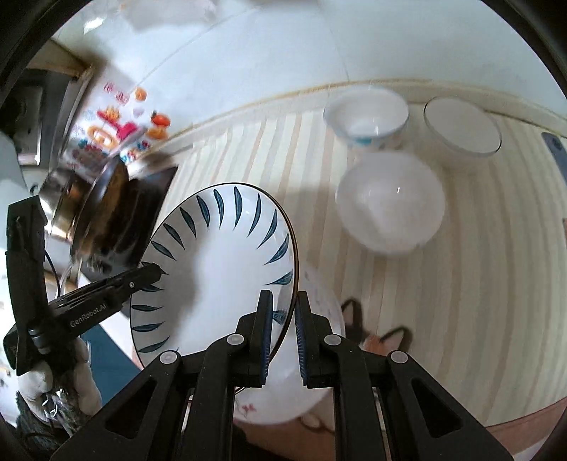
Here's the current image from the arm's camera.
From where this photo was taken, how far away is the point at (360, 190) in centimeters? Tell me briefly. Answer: Close to 25.7 centimetres.
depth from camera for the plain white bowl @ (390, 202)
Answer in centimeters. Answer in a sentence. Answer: The plain white bowl @ (390, 202) sits about 24.8 centimetres away.
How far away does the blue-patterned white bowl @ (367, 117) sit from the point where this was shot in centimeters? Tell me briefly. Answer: Approximately 28.3 centimetres.
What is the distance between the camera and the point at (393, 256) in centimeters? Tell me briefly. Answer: 22.8 centimetres, roughly.
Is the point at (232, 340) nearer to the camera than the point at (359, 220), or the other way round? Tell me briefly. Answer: The point at (232, 340), by the look of it.
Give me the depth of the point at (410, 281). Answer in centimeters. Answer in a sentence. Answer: The depth is 21.0 centimetres.
